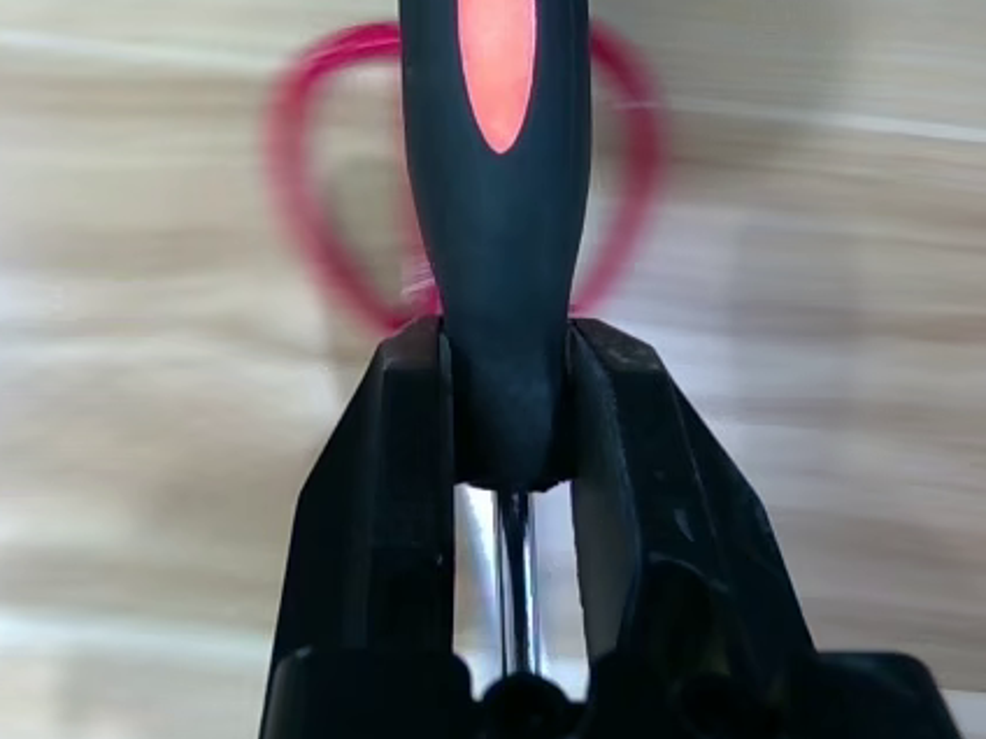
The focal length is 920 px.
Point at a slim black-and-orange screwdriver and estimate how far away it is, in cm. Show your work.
Location: (496, 91)
Edge pixels: (422, 231), (582, 225)
Apparent size = √((582 − 422)² + (231 − 225)²) = 160 px
Real size ≈ 2.0 cm
Depth = focal length × real size ÷ apparent size = 920 × 2.0 ÷ 160 = 11.5 cm
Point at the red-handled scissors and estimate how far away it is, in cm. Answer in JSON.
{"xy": [289, 189], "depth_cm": 23.1}
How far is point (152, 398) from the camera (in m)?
0.219
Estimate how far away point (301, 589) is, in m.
0.081
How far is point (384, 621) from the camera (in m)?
0.075
